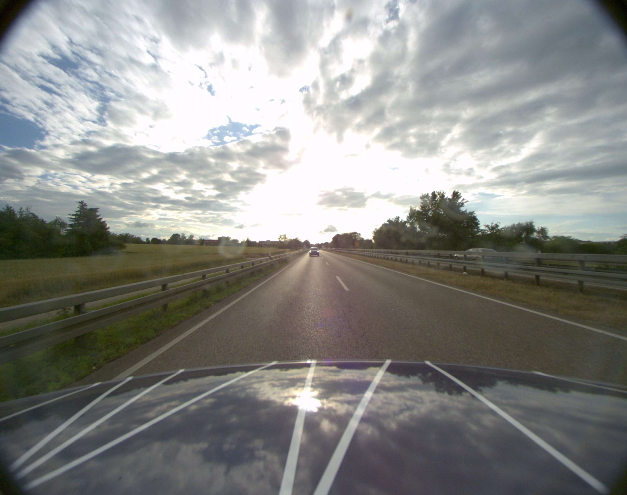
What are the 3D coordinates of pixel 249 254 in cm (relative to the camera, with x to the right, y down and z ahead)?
(-1535, 105, 5181)

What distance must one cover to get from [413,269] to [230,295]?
39.0 ft

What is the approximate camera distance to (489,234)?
87.7 ft

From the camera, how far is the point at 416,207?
44.3m

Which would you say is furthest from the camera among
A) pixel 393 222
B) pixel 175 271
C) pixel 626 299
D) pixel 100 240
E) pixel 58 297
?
pixel 393 222

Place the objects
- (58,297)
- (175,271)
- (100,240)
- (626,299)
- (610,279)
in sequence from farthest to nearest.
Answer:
(100,240) → (175,271) → (58,297) → (626,299) → (610,279)

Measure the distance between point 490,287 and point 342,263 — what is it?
586 inches

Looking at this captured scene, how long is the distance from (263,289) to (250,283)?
6.15 feet

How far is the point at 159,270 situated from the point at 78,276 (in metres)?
6.18

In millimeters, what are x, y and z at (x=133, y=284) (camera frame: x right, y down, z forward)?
(-12254, 2370, 14918)

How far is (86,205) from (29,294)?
4066 cm

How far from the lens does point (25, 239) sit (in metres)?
27.5

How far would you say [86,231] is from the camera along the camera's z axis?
36.0m

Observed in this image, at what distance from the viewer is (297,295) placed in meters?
7.74

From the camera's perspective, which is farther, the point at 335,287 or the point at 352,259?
the point at 352,259

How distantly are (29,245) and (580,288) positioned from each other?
48666 millimetres

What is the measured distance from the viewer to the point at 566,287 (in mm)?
8050

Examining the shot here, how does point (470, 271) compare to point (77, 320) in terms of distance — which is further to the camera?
point (470, 271)

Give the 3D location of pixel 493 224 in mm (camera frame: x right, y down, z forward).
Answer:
(21412, -3012, 26366)

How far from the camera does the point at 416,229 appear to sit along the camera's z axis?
1716 inches

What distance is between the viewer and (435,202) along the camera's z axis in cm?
3799

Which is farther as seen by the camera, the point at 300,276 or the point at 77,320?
the point at 300,276

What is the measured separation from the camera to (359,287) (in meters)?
8.91
